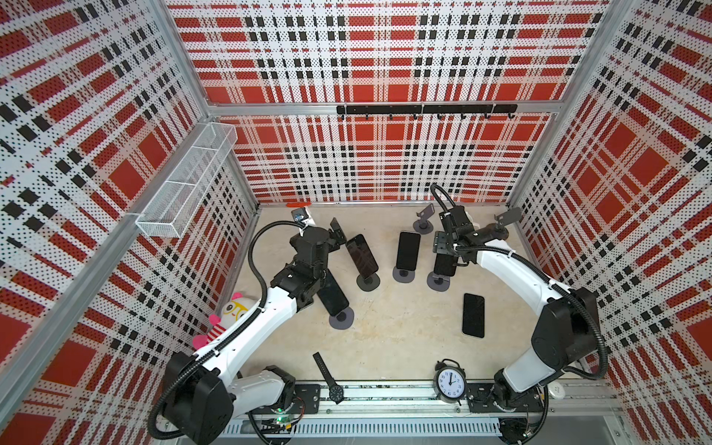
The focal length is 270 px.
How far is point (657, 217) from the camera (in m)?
0.64
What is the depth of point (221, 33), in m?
0.76
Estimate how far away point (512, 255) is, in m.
0.56
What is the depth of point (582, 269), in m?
0.86
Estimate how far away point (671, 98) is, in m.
0.60
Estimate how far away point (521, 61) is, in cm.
81.8
